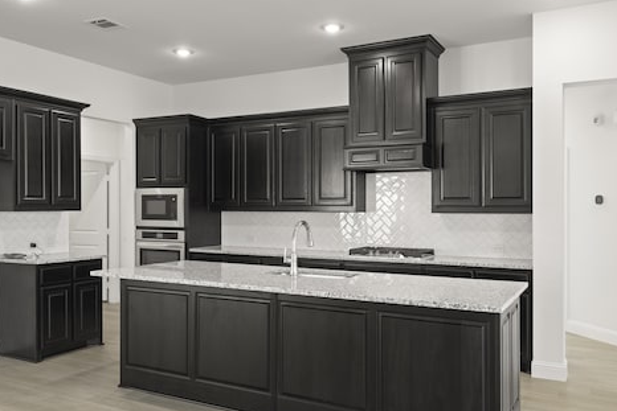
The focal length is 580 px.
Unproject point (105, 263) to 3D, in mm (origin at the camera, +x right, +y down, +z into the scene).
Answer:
(-2857, 818, 8076)

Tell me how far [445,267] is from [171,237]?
10.5 ft

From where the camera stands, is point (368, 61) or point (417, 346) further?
point (368, 61)

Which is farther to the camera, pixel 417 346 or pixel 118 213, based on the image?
pixel 118 213

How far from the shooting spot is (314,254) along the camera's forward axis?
6155 mm

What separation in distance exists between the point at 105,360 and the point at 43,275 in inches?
37.3

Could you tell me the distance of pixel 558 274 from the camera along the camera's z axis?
476 cm

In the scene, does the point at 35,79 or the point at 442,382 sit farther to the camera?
the point at 35,79

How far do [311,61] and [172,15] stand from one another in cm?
200

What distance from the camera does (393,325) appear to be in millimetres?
3301

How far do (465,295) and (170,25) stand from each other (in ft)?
11.5

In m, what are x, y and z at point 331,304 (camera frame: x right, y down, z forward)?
(0.14, 0.59, 3.49)

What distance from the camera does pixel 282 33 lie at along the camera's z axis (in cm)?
539

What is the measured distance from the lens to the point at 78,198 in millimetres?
5885

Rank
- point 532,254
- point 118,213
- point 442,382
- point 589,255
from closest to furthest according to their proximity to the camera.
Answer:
point 442,382, point 532,254, point 589,255, point 118,213

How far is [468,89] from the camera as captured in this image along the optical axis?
589 cm

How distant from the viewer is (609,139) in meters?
6.17

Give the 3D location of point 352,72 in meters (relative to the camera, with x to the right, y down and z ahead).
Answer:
(0.44, -1.34, 5.80)

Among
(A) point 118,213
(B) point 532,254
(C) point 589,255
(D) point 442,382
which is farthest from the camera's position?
(A) point 118,213

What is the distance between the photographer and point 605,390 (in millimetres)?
4504

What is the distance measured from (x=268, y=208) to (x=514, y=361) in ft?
12.0

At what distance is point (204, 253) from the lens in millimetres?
6580

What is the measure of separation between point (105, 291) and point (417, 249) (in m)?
4.63
